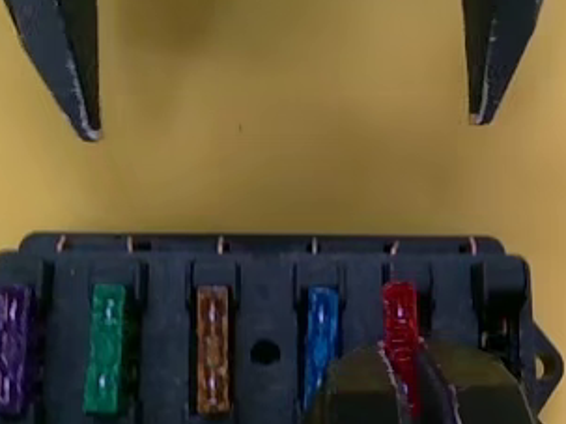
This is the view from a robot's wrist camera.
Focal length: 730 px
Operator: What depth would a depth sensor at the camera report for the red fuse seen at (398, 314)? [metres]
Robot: 0.106
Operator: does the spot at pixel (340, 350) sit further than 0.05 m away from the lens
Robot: yes
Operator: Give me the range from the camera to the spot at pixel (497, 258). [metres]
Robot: 0.120
